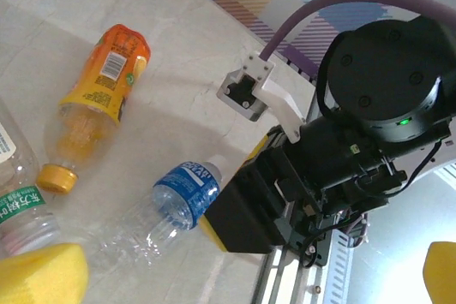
**Question:** If you walked around to the far side and faced the camera, would the orange juice bottle at <79, 134> be on your left or right relative to the blue-labelled bottle at <182, 196>?
**Answer:** right

**Question:** Which of the orange juice bottle at <79, 134> or the blue-labelled bottle at <182, 196> could be slid right, as the camera sees it, without getting any closer to the other?
**Answer:** the blue-labelled bottle

**Question:** Which of the orange juice bottle at <79, 134> or the blue-labelled bottle at <182, 196> would a wiper moving downward from the image's top border reach sooner?
**Answer:** the orange juice bottle

